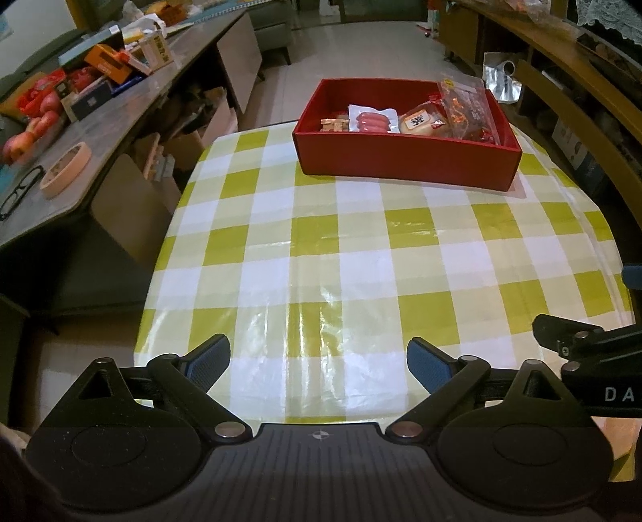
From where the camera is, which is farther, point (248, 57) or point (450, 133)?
point (248, 57)

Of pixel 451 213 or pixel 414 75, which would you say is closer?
pixel 451 213

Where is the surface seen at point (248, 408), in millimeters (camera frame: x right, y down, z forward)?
(-66, 126, 250)

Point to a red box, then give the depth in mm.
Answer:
(405, 159), 332 mm

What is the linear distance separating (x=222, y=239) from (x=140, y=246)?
12.4cm

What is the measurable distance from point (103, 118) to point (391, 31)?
1943mm

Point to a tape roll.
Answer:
(64, 169)

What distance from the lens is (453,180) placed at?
1.113 feet

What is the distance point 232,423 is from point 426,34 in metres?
2.174

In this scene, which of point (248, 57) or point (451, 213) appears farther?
point (248, 57)

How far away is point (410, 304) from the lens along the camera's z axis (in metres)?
0.278

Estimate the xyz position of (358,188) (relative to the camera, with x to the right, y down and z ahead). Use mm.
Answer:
(48, -104, 364)

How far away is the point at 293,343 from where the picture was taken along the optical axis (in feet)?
0.910

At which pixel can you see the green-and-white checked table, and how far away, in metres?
(321,261), 0.318 metres

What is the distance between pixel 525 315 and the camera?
248 mm

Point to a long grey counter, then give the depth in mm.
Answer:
[133, 105], 385 mm

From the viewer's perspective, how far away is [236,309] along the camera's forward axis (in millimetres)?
304

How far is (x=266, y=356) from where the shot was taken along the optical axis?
274mm

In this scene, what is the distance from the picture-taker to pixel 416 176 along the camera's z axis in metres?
0.350

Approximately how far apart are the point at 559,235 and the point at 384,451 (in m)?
0.373

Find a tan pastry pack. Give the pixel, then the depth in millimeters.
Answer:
(421, 123), 338 millimeters

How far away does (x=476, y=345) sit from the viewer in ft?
0.805
